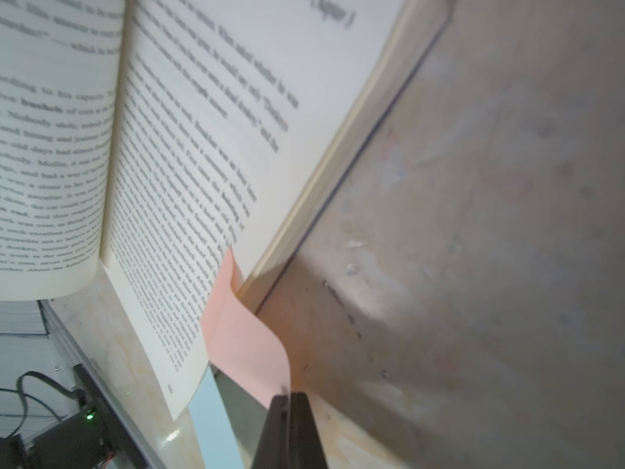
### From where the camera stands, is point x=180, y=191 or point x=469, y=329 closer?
point x=469, y=329

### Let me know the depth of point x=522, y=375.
That's 64 millimeters.

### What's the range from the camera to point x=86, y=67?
The camera is 102 millimeters from point x=86, y=67.

